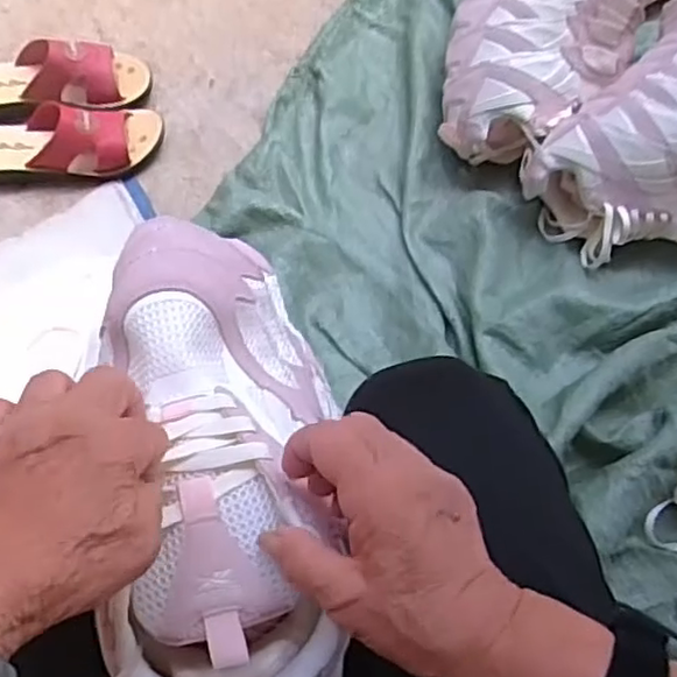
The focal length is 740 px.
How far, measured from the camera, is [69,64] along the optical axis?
899mm

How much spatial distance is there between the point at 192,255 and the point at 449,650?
9.35 inches

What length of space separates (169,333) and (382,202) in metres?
0.586

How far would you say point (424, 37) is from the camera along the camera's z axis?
100.6 centimetres

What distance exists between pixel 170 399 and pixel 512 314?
52.8 centimetres

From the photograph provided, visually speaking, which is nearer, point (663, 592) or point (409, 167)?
point (663, 592)

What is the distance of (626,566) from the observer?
0.749 metres

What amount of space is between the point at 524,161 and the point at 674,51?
0.669ft

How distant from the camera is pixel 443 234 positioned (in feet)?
2.871

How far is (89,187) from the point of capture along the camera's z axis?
0.912m

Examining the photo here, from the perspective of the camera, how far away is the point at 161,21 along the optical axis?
3.417 feet

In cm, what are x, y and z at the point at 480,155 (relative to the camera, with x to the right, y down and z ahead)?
(17.3, -22.3, 90.5)

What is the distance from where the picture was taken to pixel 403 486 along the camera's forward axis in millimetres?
297

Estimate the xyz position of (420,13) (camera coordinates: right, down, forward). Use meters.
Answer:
(0.113, -0.449, 1.031)

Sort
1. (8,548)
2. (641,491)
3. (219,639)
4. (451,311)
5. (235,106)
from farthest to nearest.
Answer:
(235,106), (451,311), (641,491), (219,639), (8,548)

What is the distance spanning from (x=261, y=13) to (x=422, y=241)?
16.95 inches

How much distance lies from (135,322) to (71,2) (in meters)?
0.851

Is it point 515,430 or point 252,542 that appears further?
point 515,430

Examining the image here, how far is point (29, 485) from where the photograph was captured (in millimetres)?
267

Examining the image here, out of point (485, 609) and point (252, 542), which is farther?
point (252, 542)

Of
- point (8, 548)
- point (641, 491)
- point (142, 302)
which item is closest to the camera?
point (8, 548)

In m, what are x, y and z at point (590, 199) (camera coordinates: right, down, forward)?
(0.280, -0.154, 0.826)

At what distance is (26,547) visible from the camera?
24.7 centimetres
